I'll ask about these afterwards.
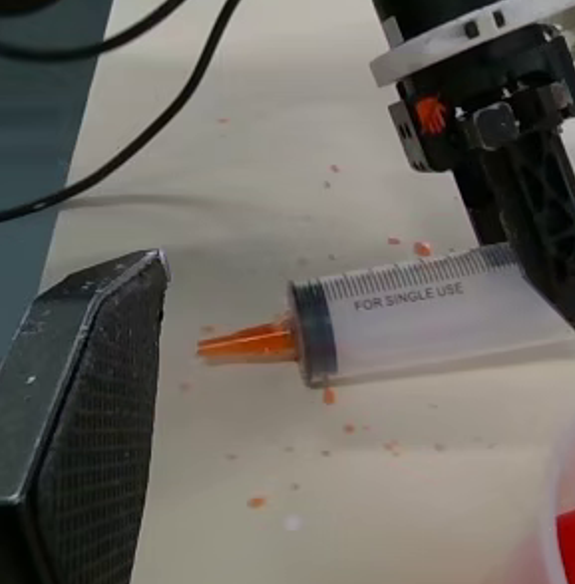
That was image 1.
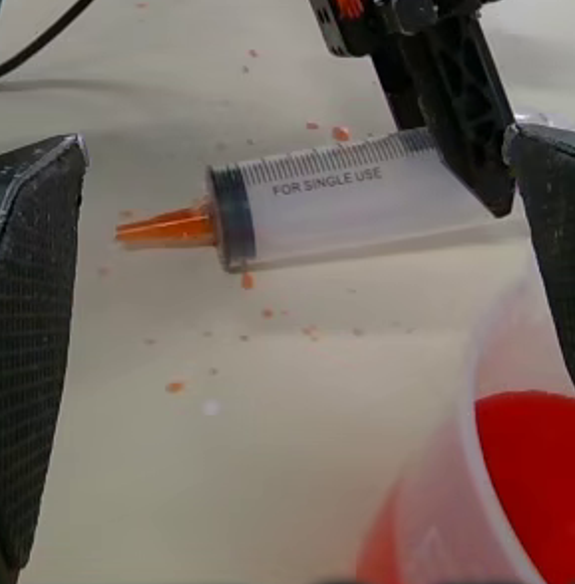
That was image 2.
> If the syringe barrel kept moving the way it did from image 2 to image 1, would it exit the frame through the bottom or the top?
The bottom.
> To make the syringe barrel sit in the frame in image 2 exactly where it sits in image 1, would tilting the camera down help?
No.
